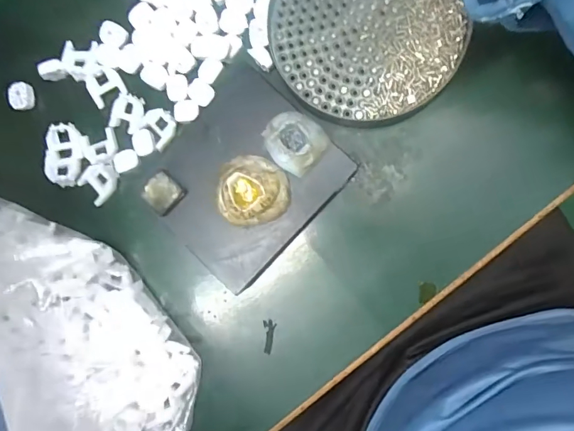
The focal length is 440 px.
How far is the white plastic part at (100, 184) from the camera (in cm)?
29.0
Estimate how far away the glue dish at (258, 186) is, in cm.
25.3
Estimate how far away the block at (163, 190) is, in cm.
25.9
